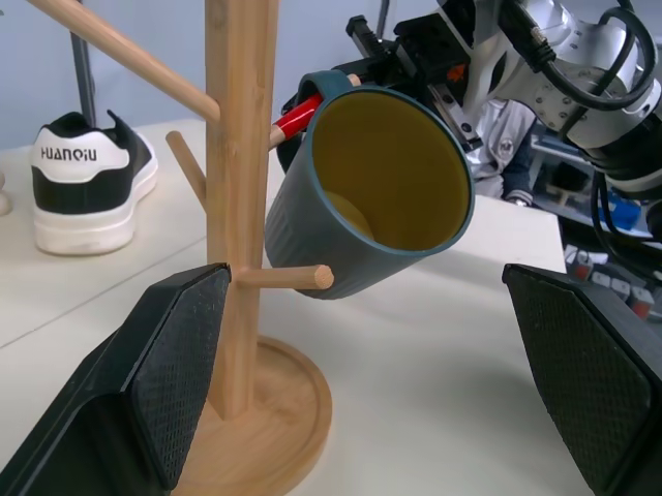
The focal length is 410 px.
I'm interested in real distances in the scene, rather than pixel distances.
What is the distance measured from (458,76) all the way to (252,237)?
0.156 metres

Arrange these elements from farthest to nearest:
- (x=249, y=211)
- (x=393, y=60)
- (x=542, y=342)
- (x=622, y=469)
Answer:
(x=393, y=60), (x=249, y=211), (x=542, y=342), (x=622, y=469)

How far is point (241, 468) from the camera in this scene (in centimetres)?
21.5

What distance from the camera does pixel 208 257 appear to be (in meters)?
0.192

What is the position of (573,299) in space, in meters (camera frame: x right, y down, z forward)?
(0.044, 0.009, 0.074)

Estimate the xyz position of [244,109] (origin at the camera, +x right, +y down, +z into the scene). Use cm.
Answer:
(-3.4, -5.5, 15.9)

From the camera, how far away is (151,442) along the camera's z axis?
62 millimetres

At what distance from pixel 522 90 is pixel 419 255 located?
18.9cm

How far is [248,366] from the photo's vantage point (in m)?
0.228

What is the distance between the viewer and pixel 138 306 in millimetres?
71

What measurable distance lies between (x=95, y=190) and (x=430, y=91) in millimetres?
307

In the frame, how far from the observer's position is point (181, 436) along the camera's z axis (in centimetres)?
7.1

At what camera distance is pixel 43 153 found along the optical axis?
35.1cm

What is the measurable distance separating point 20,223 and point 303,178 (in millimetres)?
405

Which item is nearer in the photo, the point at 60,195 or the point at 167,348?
the point at 167,348

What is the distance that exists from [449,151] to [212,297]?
142mm

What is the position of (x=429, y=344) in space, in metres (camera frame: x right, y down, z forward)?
(0.082, 0.079, 0.339)

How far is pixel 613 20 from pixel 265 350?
1.135ft

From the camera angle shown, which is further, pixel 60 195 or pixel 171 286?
pixel 60 195

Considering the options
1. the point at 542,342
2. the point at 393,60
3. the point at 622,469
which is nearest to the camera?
the point at 622,469

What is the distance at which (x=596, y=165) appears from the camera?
12.61 inches

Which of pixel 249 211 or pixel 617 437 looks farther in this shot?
pixel 249 211

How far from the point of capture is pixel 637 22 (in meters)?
0.254
